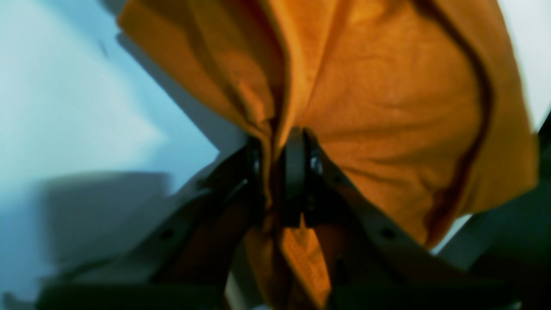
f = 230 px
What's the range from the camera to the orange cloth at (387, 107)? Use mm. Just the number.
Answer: 138
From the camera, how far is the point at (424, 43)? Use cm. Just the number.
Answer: 14.4
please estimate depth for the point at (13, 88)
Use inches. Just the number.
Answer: 3.1
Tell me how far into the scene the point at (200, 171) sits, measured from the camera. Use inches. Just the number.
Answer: 4.3
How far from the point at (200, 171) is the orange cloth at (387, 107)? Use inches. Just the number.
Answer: 4.3
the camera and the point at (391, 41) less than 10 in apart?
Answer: yes
